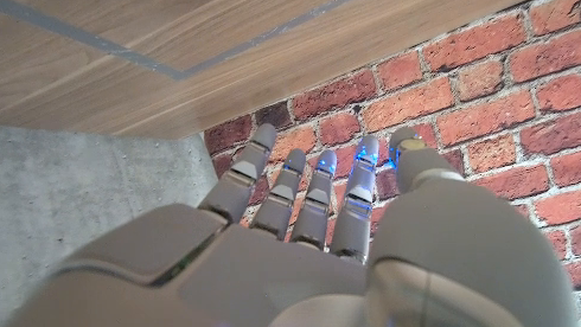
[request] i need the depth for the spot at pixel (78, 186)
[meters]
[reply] 0.479 meters
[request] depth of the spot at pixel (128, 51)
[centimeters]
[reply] 32.5 centimeters
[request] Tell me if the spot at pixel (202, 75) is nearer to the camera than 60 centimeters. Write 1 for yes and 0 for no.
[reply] 1
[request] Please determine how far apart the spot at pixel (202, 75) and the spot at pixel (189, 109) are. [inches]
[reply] 5.2 inches
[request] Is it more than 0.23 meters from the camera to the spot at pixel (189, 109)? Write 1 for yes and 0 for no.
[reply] 1
